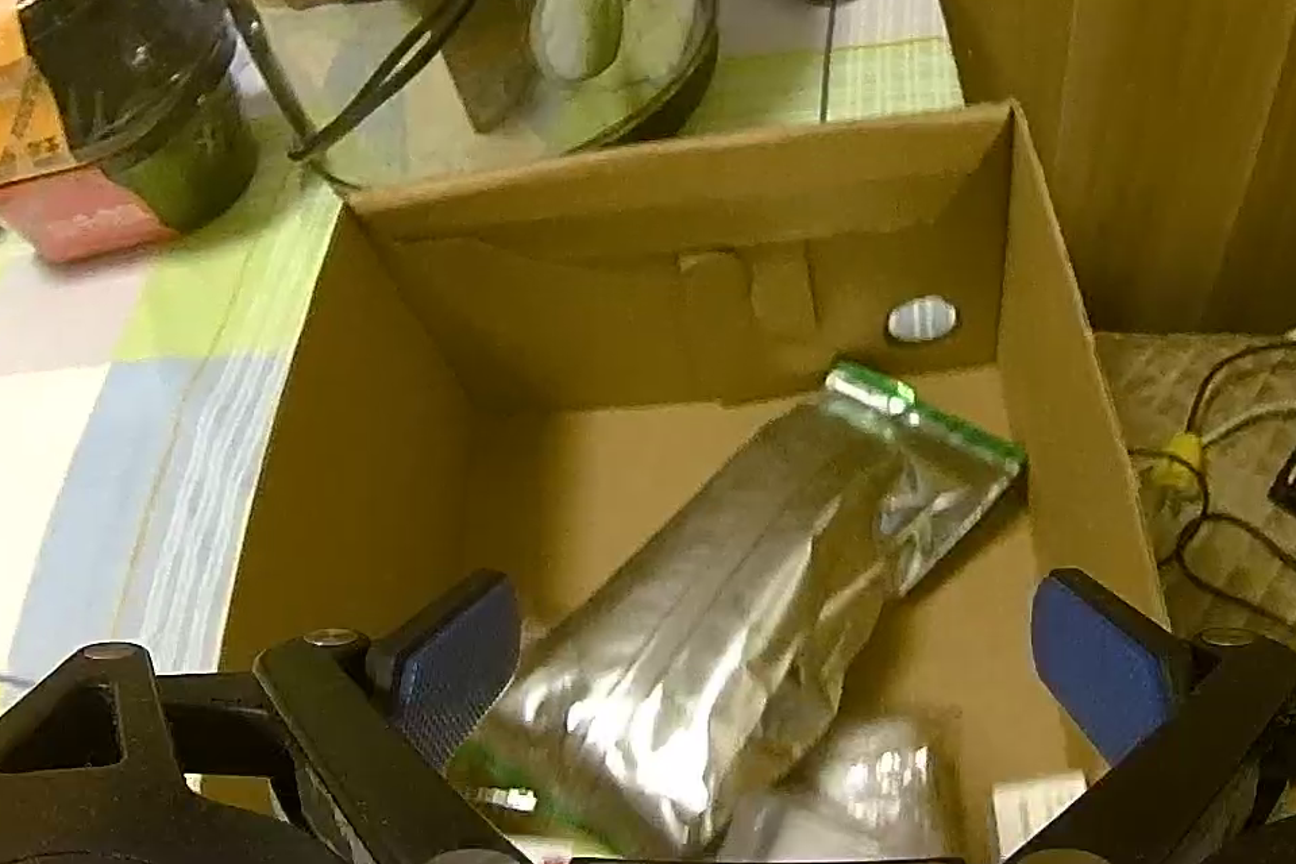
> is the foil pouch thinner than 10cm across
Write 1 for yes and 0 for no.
1
